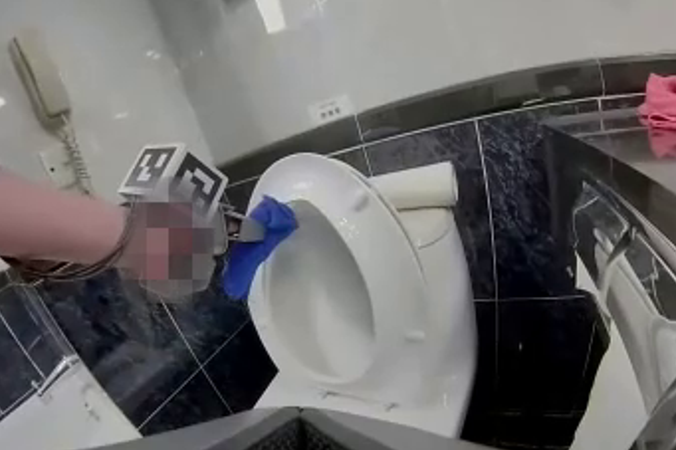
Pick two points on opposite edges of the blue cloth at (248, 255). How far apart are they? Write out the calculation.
True span: about 14.7 cm
Edges: (224, 288), (285, 205)
Span in the image = sqrt((285 - 224)^2 + (288 - 205)^2) = 103 px
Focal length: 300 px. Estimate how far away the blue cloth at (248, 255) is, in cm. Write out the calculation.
Depth = focal length * true span / span in the image = 300 * 14.7 / 103 = 42.8 cm
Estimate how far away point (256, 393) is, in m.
0.944
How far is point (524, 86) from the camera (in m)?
0.406
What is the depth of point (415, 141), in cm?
55.6
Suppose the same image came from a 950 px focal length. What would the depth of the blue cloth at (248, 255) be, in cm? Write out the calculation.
Depth = focal length * true span / span in the image = 950 * 14.7 / 103 = 135.6 cm
